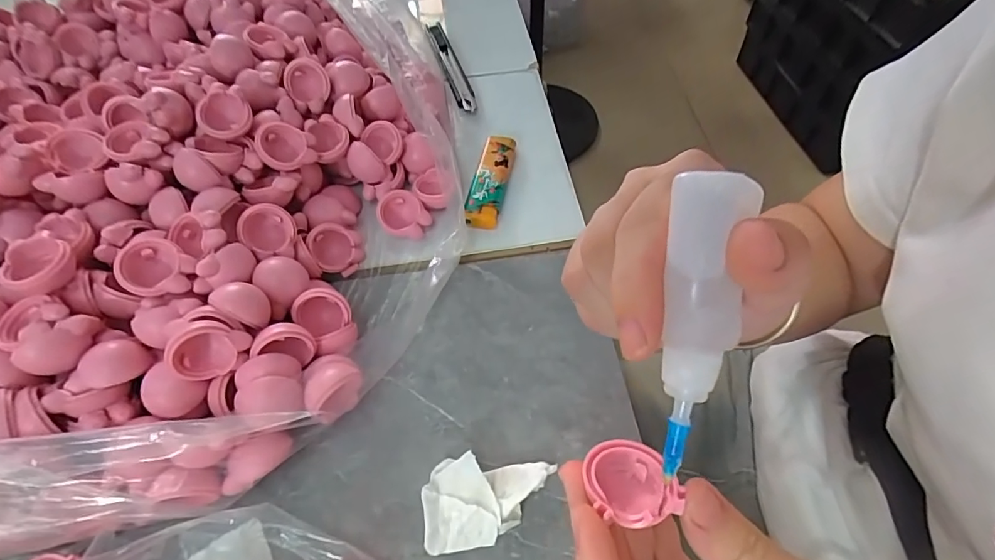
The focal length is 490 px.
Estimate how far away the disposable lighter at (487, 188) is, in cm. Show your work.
Endpoints: (503, 136), (476, 228)
Physical size ~ 6.6 cm
Apparent size = sqrt((503 - 476)**2 + (228 - 136)**2) = 96 px
Depth = focal length * physical size / apparent size = 490 * 6.6 / 96 = 33.7 cm
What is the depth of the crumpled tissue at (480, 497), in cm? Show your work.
Endpoints: (422, 487), (542, 487)
Physical size ~ 5.4 cm
Apparent size = 542 - 422 = 120 px
Depth = focal length * physical size / apparent size = 490 * 5.4 / 120 = 22.1 cm
